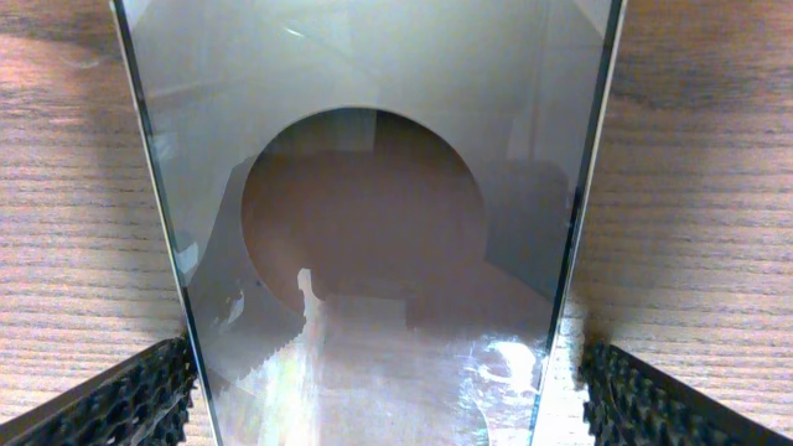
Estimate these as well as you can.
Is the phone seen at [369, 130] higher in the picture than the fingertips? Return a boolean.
True
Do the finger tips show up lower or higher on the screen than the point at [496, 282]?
Lower
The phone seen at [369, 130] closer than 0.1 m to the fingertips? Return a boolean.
True
